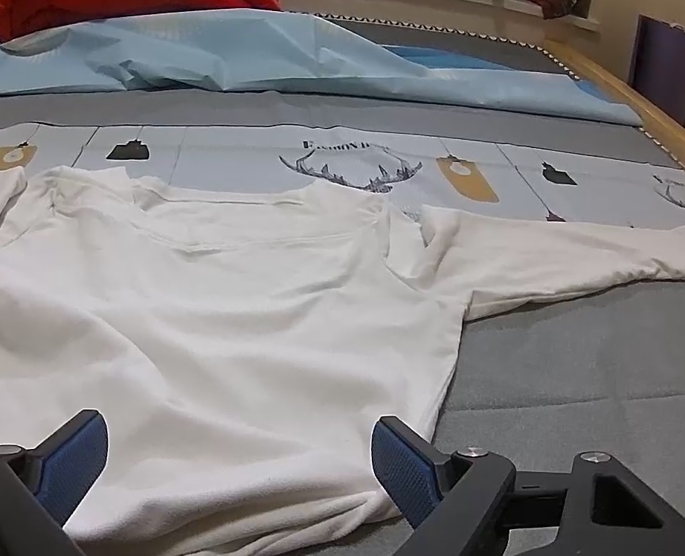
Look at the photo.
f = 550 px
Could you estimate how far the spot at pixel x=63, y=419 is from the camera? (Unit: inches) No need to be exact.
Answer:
13 in.
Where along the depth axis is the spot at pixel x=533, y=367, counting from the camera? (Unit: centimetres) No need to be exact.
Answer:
45 cm.
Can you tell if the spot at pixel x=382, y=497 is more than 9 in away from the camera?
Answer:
Yes.
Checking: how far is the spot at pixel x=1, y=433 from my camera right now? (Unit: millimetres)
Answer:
318 mm.
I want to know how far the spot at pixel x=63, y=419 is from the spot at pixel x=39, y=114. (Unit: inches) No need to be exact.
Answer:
25 in.
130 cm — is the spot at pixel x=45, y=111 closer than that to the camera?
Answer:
Yes.
